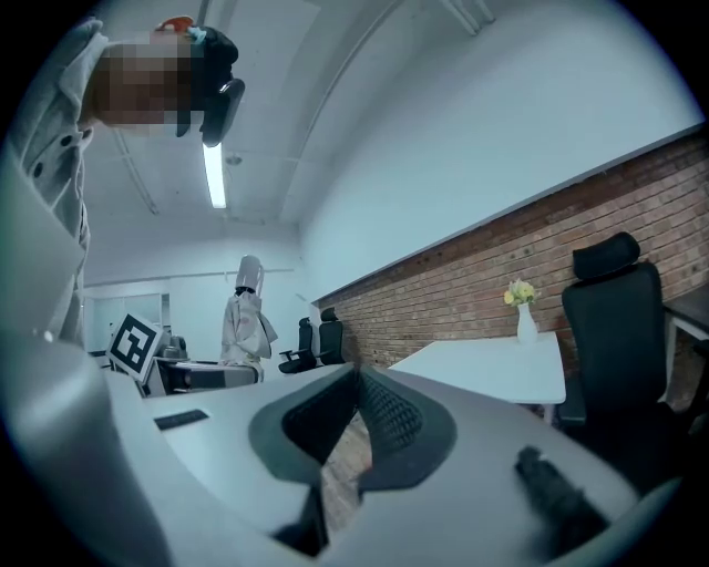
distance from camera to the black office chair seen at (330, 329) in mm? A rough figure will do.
2126

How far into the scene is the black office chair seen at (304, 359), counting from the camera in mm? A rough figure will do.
2504

